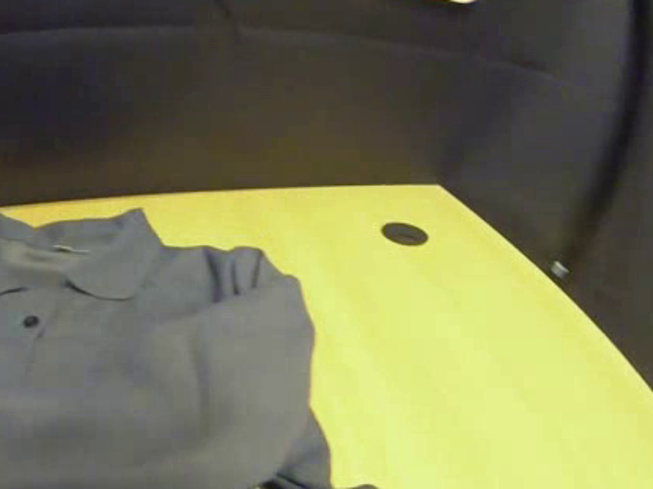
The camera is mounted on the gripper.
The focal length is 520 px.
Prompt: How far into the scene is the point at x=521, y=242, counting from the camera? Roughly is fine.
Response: 82 centimeters

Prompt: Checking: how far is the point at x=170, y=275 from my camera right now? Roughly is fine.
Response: 44 centimeters

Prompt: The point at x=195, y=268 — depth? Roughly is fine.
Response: 45 centimeters

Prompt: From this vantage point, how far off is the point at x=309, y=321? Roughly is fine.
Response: 37 centimeters

